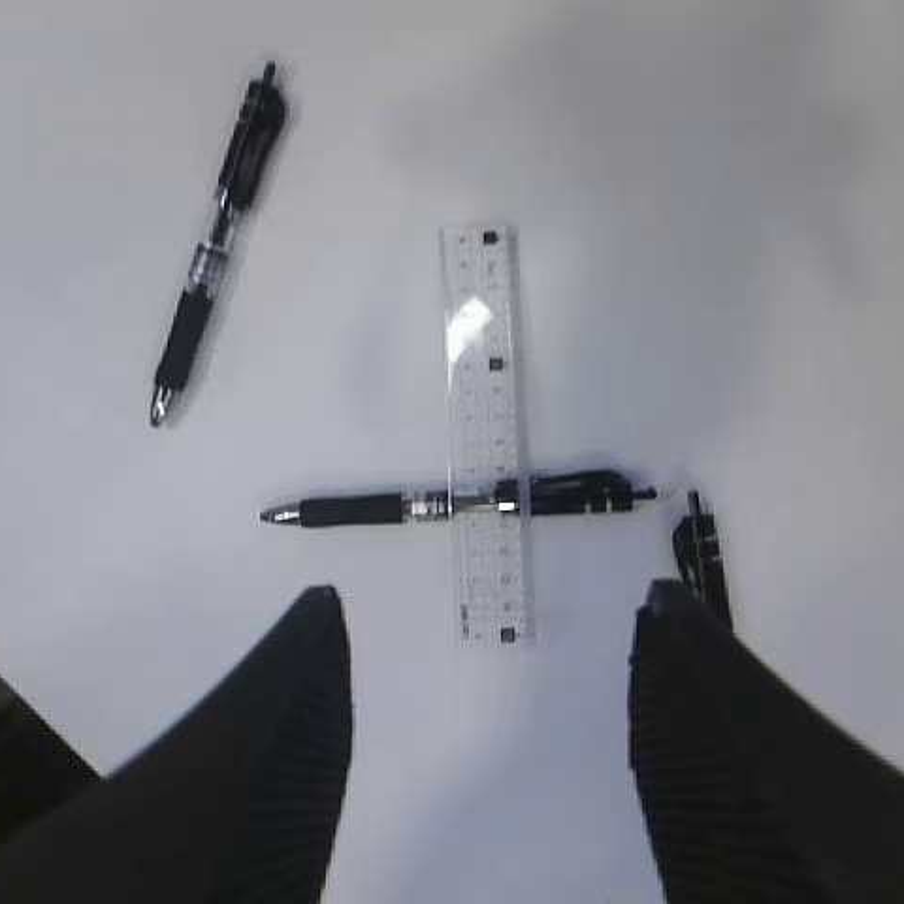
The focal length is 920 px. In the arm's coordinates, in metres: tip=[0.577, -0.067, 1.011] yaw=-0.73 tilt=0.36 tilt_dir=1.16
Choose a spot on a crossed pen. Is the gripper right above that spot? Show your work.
Crossed pen: pixel (452, 503)
Spot straight below the gripper: (544, 432)
Error right in the picture ≈ -0.034 m
Error up in the picture ≈ -0.026 m
Picture right, in the arm's axes = (cos(yaw), sin(yaw)) = (cos(-0.73), sin(-0.73)) = (0.745, -0.667)
Picture up, in the arm's axes = (-sin(yaw), cos(yaw)) = (0.667, 0.745)
Move = error right × picture right + error up × picture up = -0.034 × (0.745, -0.667) + (-0.026) × (0.667, 0.745) = (-0.043, 0.003) m
Goal = tip + move = (0.577, -0.067) + (-0.043, 0.003) = (0.534, -0.064) m
Length of the move = √((-0.043)² + 0.003²) = 0.043 m
Lined up (within 0.02 m)? 0.043 ≥ 0.02, so no
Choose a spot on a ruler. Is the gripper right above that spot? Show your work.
Ruler: pixel (486, 434)
Spot straight below the gripper: (544, 432)
Error right in the picture ≈ -0.021 m
Error up in the picture ≈ 0.000 m
Picture right, in the arm's axes = (cos(yaw), sin(yaw)) = (cos(-0.73), sin(-0.73)) = (0.745, -0.667)
Picture up, in the arm's axes = (-sin(yaw), cos(yaw)) = (0.667, 0.745)
Move = error right × picture right + error up × picture up = -0.021 × (0.745, -0.667) + 0.000 × (0.667, 0.745) = (-0.016, 0.014) m
Goal = tip + move = (0.577, -0.067) + (-0.016, 0.014) = (0.561, -0.053) m
Length of the move = √((-0.016)² + 0.014²) = 0.021 m
Lined up (within 0.02 m)? 0.021 ≥ 0.02, so no
